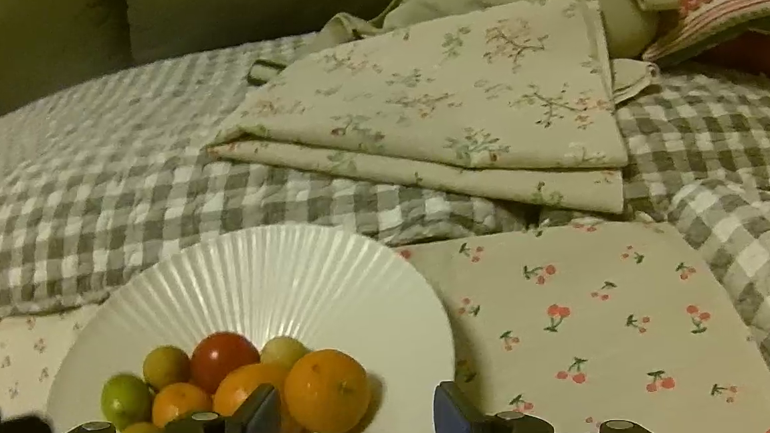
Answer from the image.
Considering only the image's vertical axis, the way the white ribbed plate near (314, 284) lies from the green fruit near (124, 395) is up.
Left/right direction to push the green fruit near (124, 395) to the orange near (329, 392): right.
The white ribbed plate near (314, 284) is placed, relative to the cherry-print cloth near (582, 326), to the left in this shot.
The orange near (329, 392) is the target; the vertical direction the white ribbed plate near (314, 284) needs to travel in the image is down.
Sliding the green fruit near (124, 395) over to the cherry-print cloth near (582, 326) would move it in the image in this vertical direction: up.
